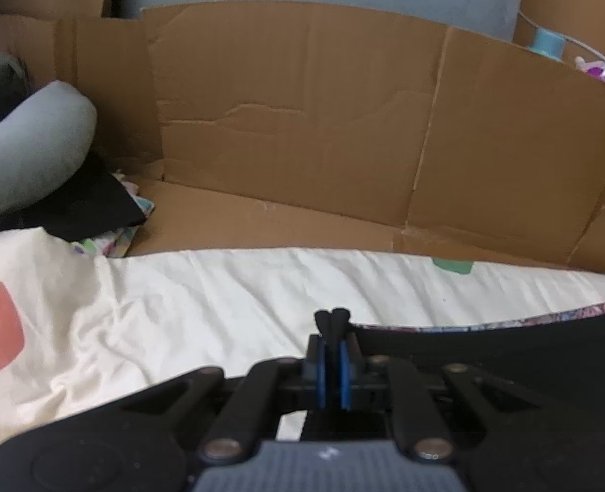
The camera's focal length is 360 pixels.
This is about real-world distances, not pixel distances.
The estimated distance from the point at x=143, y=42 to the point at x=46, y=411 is 0.34 m.
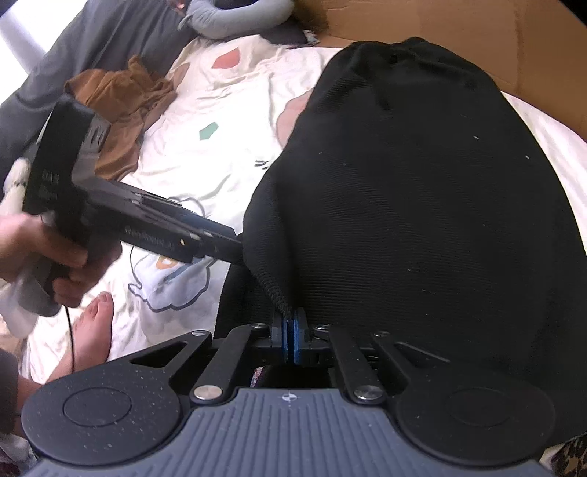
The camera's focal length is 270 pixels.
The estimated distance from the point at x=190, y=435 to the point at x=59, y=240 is 0.20 m.
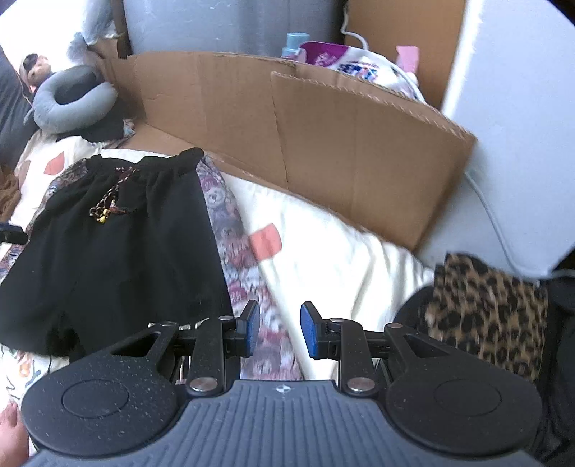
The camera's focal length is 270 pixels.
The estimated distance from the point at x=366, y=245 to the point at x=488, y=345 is 0.20 m.
